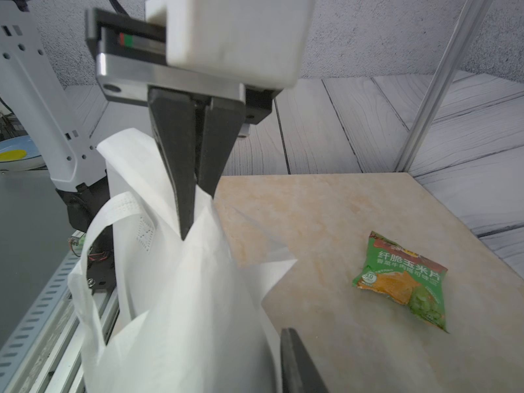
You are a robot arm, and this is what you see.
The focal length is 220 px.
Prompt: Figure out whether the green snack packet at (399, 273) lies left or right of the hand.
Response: Right.

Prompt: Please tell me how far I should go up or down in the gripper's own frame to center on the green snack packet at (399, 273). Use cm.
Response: 14.9 cm down.

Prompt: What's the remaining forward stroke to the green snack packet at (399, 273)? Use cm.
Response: Roughly 20.5 cm.

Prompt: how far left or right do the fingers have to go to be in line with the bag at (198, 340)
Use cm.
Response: 1.9 cm to the left.

